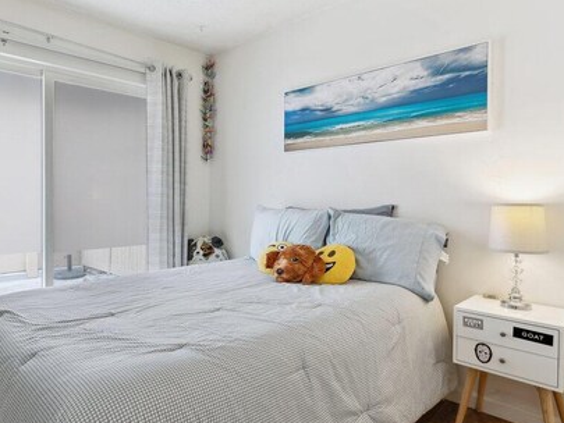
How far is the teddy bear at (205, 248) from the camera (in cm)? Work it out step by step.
Opposite edges: (188, 251), (227, 251)
Real size ≈ 34.0 cm
Apparent size = 227 − 188 = 39 px
Focal length ≈ 400 px
Depth = focal length × real size ÷ apparent size = 400 × 34.0 ÷ 39 = 348.7 cm
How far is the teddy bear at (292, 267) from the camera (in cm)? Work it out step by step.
Opposite edges: (265, 264), (325, 264)
Real size ≈ 32.7 cm
Apparent size = 325 − 265 = 60 px
Depth = focal length × real size ÷ apparent size = 400 × 32.7 ÷ 60 = 218.0 cm
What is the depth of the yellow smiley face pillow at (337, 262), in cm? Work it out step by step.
Opposite edges: (337, 243), (337, 284)
Real size ≈ 22.0 cm
Apparent size = 284 − 243 = 41 px
Depth = focal length × real size ÷ apparent size = 400 × 22.0 ÷ 41 = 214.6 cm
